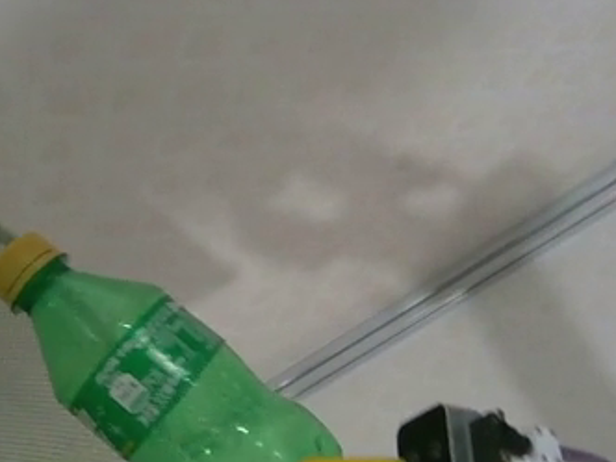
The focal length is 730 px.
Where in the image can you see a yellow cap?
(25,266)

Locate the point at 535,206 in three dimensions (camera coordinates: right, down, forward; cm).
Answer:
(26.4, -2.8, 87.1)

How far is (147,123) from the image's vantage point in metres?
0.556

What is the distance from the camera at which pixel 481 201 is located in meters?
0.814

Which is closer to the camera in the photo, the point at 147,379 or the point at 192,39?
the point at 147,379

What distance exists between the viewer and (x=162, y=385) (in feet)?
0.866

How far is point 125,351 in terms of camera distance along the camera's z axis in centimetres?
26.5

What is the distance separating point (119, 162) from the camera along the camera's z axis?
57.6 centimetres

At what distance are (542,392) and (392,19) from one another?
0.472 m

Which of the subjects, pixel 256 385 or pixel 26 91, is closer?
pixel 256 385

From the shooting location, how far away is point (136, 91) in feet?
1.736

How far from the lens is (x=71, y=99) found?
1.688 feet

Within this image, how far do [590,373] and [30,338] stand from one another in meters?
0.626

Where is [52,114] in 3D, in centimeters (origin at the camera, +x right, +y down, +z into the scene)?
(-18.6, -8.5, 51.8)

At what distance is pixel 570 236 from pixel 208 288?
0.438 m

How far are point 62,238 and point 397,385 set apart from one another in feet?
1.545

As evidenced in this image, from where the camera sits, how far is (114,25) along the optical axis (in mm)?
483

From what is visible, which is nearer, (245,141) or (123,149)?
(123,149)
